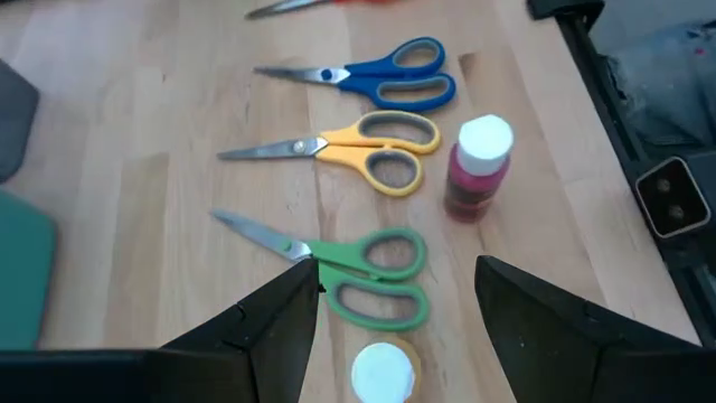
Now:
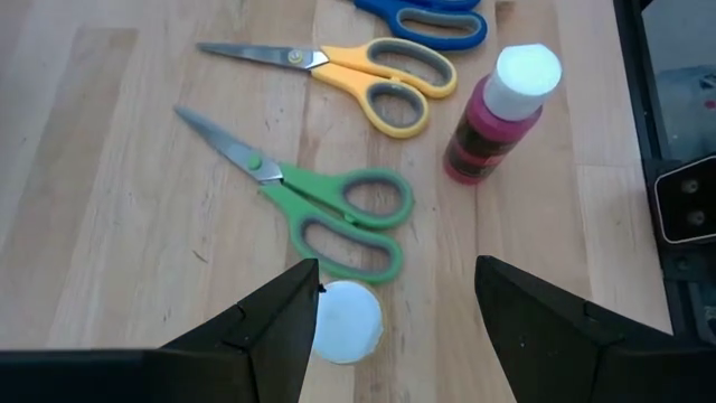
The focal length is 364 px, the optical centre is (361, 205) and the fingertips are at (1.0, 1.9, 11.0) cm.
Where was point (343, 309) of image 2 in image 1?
[378, 368]
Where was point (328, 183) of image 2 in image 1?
[350, 249]
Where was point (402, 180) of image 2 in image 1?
[411, 233]
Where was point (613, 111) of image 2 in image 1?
[584, 127]
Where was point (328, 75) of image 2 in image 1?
[330, 156]
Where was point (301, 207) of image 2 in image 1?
[332, 275]
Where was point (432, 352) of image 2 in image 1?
[472, 380]
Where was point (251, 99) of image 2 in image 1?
[270, 190]
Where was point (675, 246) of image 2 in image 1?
[668, 240]
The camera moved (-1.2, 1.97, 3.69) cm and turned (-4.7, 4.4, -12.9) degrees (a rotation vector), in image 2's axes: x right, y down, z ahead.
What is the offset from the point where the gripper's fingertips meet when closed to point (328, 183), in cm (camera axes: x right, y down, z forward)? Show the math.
Match in image 1: (350, 249)
Lens distortion: small
With the camera's turn undone = (350, 249) rotated by (4.7, -4.4, 12.9) degrees = (316, 213)
Shift in y = 213 - 183 = 30 px
Pixels from centre = 213 - 205 = 8 px
Depth = (focal length · move down - pixels from centre · move ahead) / shift = (364 · 1.97 - 8 · 3.69) / 30 = (717.08 - 29.52) / 30 = 687.56 / 30 = 22.9 cm
Right of the camera = (x - centre x) · depth / focal length = (328 - 361) · 22.9 / 364 = -2.1 cm
Down from the camera = (y - centre y) · depth / focal length = (183 - 205) · 22.9 / 364 = -1.4 cm
Offset = (right, down, depth) - fingertips = (-2.1, -1.4, 22.9) - (1.0, 1.9, 11.0) = (-3.1, -3.3, 11.9) cm
Between the fingers? no
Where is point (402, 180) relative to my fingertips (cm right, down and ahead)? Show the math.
Match in image 1: (411, 233)
Lens distortion: small
With the camera's turn undone = (411, 233) rotated by (4.7, -4.4, 12.9) degrees = (379, 210)
Shift in y = 210 - 180 = 30 px
Pixels from centre = 210 - 205 = 5 px
Depth = (focal length · move down - pixels from centre · move ahead) / shift = (364 · 1.97 - 5 · 3.69) / 30 = (717.08 - 18.45) / 30 = 698.63 / 30 = 23.3 cm
Right of the camera = (x - centre x) · depth / focal length = (402 - 361) · 23.3 / 364 = 2.6 cm
Down from the camera = (y - centre y) · depth / focal length = (180 - 205) · 23.3 / 364 = -1.6 cm
Offset = (right, down, depth) - fingertips = (2.6, -1.6, 23.3) - (1.0, 1.9, 11.0) = (1.6, -3.5, 12.3) cm
Between the fingers? no
